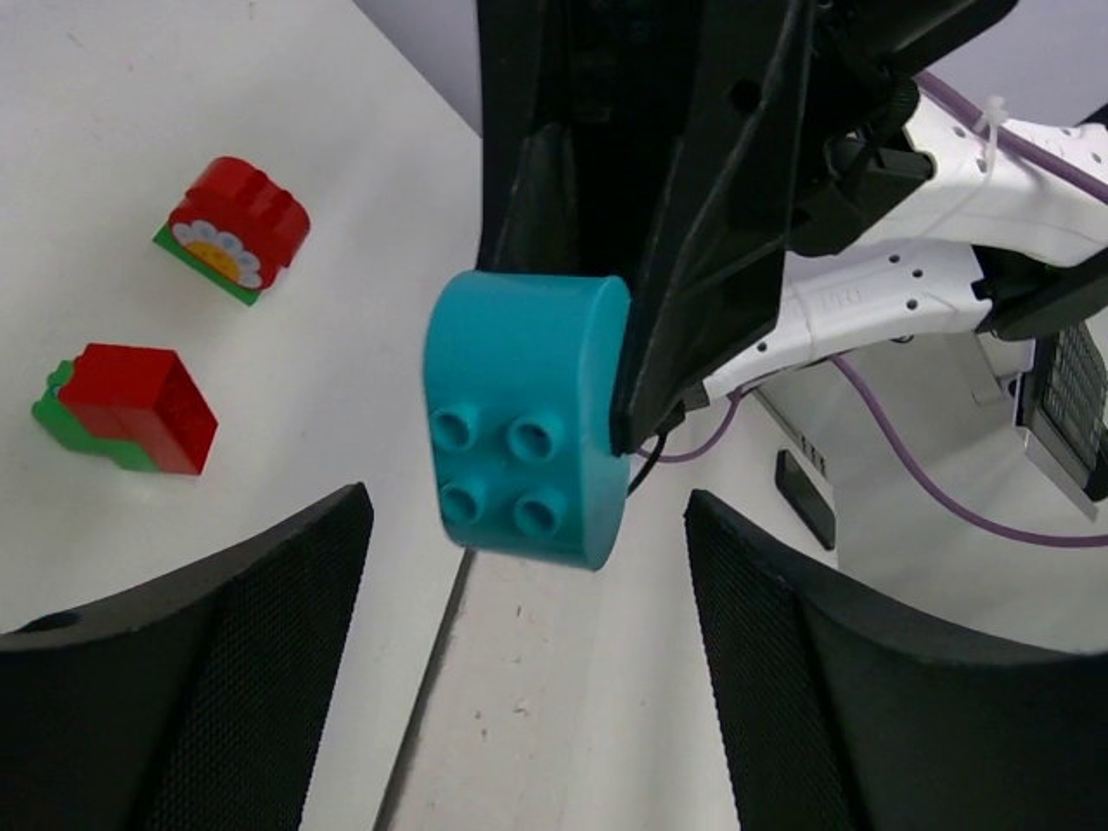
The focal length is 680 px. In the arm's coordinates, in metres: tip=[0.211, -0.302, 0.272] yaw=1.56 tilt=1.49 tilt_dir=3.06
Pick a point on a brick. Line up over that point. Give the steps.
Brick: pixel (523, 421)
Where the gripper would land: (524, 500)
Offset right in the picture: about -0.024 m
Offset up in the picture: about -0.003 m
Picture right, in the arm's axes = (cos(yaw), sin(yaw)) = (cos(1.56), sin(1.56)) = (0.011, 1.000)
Picture up, in the arm's axes = (-sin(yaw), cos(yaw)) = (-1.000, 0.011)
Move = offset right * picture right + offset up * picture up = -0.024 * (0.011, 1.000) + (-0.003) * (-1.000, 0.011) = (0.003, -0.024) m
Target = tip + move = (0.211, -0.302) + (0.003, -0.024) = (0.214, -0.326) m
Distance to move = sqrt(0.003^2 + (-0.024)^2) = 0.024 m
Lined up before moving (within 0.02 m)? 0.024 >= 0.02, so no
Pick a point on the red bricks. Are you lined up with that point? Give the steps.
Red bricks: pixel (127, 407)
Where the gripper would land: (524, 500)
Offset right in the picture: about -0.056 m
Offset up in the picture: about 0.089 m
Picture right, in the arm's axes = (cos(yaw), sin(yaw)) = (cos(1.56), sin(1.56)) = (0.011, 1.000)
Picture up, in the arm's axes = (-sin(yaw), cos(yaw)) = (-1.000, 0.011)
Move = offset right * picture right + offset up * picture up = -0.056 * (0.011, 1.000) + 0.089 * (-1.000, 0.011) = (-0.090, -0.055) m
Target = tip + move = (0.211, -0.302) + (-0.090, -0.055) = (0.121, -0.357) m
Distance to move = sqrt((-0.090)^2 + (-0.055)^2) = 0.105 m
Lined up (within 0.02 m)? 0.105 >= 0.02, so no
